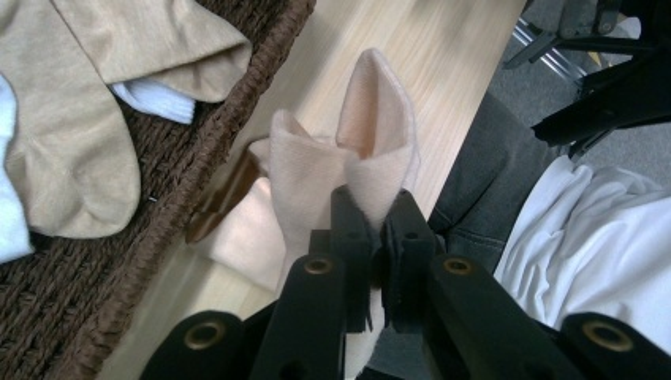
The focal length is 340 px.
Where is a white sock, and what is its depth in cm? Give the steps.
Pixel: (154, 98)
Endpoints: (148, 114), (158, 81)
Size in pixels = √((158 − 148)² + (114 − 81)²) = 34 px
Real size ≈ 2.2 cm
Depth = focal length × real size ÷ size in pixels = 340 × 2.2 ÷ 34 = 22.0 cm
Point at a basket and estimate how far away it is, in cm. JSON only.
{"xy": [204, 174], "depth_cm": 13.4}
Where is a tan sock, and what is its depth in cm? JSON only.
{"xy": [79, 135], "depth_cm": 19.9}
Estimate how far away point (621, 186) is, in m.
0.40
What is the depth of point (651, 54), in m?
0.40
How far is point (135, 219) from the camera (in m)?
0.22
